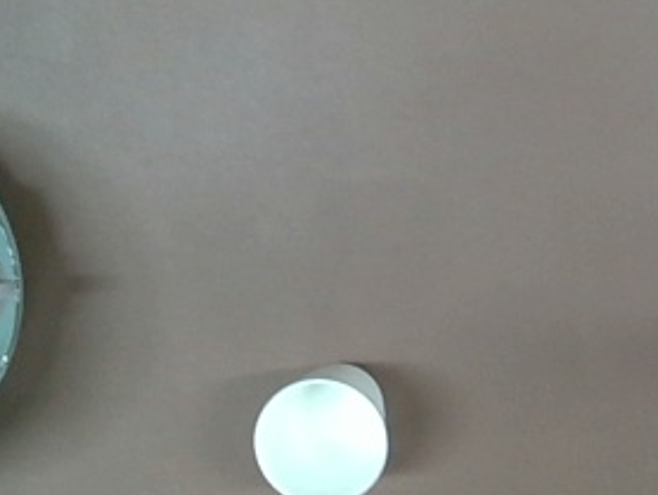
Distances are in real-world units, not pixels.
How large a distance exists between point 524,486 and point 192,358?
0.784 ft

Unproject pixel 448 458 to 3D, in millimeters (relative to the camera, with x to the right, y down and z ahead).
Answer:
(81, 143, 620)

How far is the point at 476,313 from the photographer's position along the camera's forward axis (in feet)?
1.992

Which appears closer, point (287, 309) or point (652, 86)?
point (652, 86)

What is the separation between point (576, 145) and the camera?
1.920 ft

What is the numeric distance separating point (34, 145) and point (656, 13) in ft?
1.356

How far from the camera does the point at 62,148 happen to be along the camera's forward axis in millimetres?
636

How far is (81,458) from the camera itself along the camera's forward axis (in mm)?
657

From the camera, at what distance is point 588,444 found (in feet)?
1.985

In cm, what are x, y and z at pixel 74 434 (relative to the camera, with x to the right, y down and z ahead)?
(-16.6, 12.5, 65.6)

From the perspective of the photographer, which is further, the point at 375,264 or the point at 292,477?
the point at 375,264

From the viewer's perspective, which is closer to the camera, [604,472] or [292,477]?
[292,477]

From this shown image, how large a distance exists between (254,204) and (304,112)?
0.226 ft

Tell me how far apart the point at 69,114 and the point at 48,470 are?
23.8 centimetres

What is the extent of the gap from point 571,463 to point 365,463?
0.159 metres

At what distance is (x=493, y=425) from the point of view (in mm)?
614

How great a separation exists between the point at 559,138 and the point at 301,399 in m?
0.233

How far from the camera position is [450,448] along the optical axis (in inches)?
24.39

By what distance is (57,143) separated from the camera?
25.03 inches

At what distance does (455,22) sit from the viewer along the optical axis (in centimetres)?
58.9

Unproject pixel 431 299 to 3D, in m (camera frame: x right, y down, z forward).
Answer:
(0.069, 0.035, 0.611)
